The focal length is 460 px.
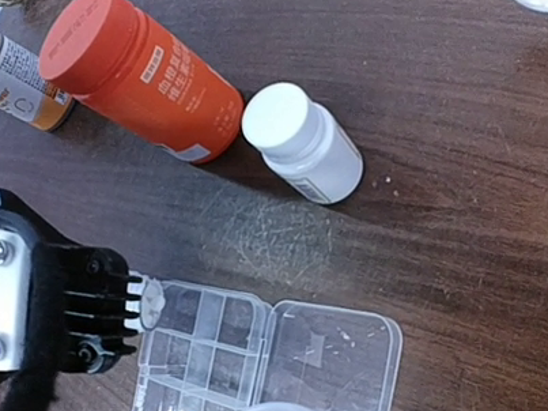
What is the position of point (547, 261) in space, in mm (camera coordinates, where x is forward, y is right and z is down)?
(161, 109, 21)

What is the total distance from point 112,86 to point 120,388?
0.170m

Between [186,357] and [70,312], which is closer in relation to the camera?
[70,312]

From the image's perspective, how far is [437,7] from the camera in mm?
222

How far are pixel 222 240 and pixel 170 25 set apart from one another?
0.616 ft

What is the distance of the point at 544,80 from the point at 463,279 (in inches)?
3.92

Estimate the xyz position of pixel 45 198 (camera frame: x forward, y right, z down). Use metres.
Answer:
(0.345, -0.185, -0.009)

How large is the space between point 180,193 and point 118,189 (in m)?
0.058

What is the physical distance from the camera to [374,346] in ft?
0.607

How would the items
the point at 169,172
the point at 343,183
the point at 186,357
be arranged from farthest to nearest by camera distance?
the point at 169,172
the point at 186,357
the point at 343,183

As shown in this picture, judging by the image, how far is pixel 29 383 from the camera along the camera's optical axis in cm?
9.5

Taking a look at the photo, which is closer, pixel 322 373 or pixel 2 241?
pixel 2 241

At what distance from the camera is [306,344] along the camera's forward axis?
200mm

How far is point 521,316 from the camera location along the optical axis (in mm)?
159

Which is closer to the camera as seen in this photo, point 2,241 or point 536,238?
point 2,241

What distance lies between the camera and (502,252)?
0.562ft

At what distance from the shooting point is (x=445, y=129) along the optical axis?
200 mm

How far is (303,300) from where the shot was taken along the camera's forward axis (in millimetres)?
208

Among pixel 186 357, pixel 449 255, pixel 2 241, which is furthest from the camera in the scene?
pixel 186 357

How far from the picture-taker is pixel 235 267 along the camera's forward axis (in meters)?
0.232

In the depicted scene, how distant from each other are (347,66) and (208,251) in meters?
0.123

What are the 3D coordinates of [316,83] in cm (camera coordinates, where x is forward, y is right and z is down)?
(24.4, 2.3, -6.6)

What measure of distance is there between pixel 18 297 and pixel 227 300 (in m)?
0.134
